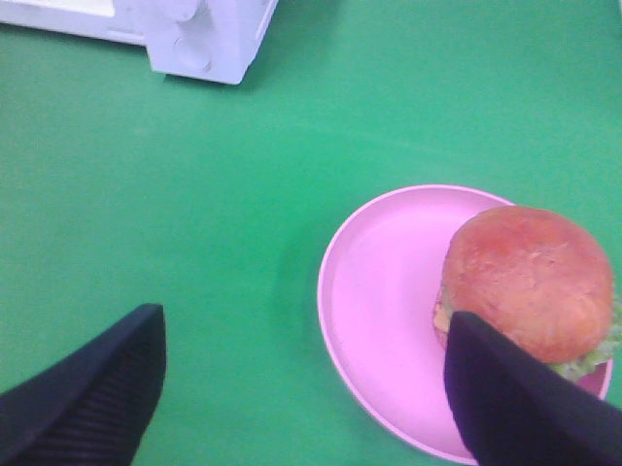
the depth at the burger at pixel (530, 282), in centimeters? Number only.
28
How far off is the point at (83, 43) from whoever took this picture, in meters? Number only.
0.53
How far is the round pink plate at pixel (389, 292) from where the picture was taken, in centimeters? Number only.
37
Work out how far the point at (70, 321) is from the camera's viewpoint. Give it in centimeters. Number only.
36
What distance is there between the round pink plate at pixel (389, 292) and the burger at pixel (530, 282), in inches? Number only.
4
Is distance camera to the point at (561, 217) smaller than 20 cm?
no
